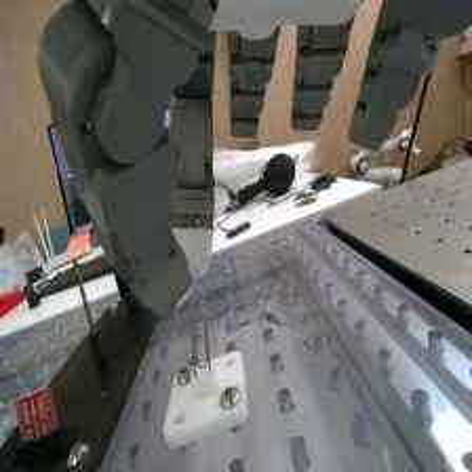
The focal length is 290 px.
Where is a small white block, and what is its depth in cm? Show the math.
Position in the image: (194, 411)
Edges: (167, 414), (246, 384)
Size in the image = √((246 − 167)² + (414 − 384)²) = 85 px
Actual size ≈ 4.0 cm
Distance from the camera = focal length × actual size ÷ size in the image = 290 × 4.0 ÷ 85 = 13.6 cm
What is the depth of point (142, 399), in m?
0.167
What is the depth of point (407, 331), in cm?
14.5
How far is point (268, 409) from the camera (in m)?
0.132
